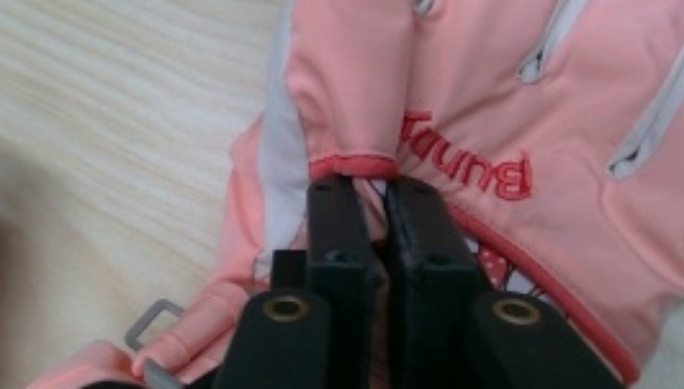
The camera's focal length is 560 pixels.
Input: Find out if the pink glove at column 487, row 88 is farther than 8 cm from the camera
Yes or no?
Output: yes
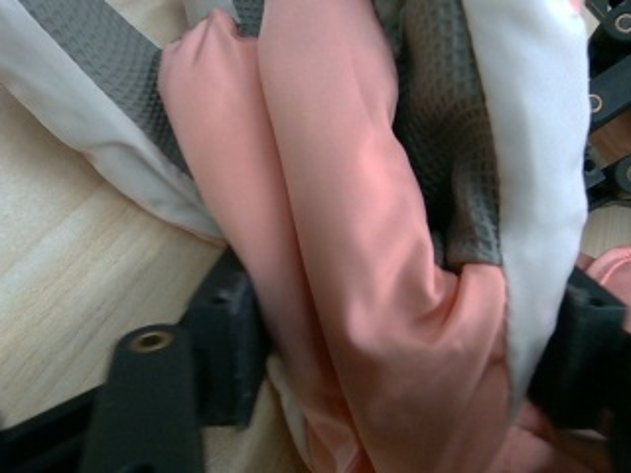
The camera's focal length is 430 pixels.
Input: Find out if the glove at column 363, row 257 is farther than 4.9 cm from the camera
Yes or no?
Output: yes
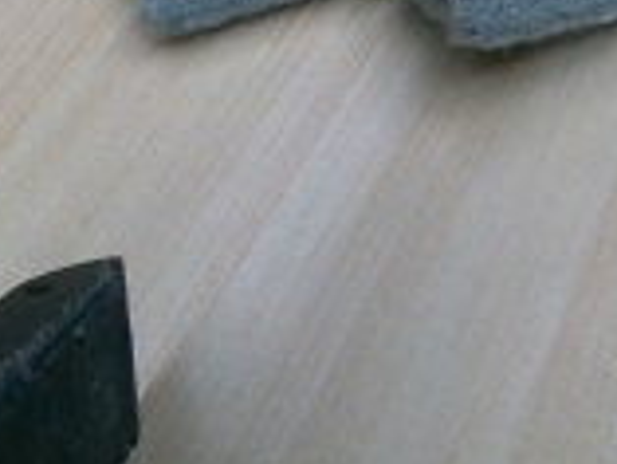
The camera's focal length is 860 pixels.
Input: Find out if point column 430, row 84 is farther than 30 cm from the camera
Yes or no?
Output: no
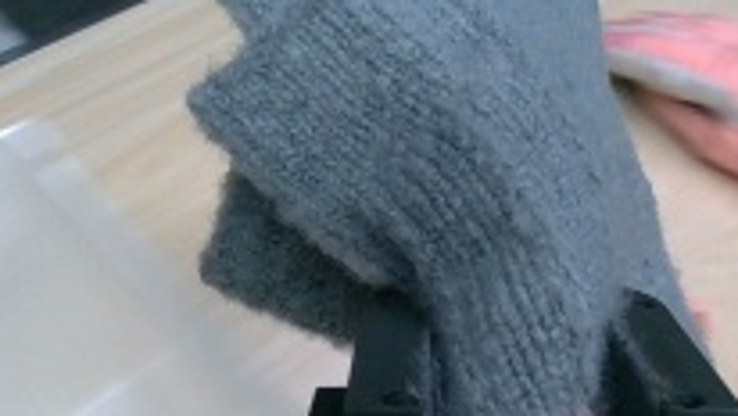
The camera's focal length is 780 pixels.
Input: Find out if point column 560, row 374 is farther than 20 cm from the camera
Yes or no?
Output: no
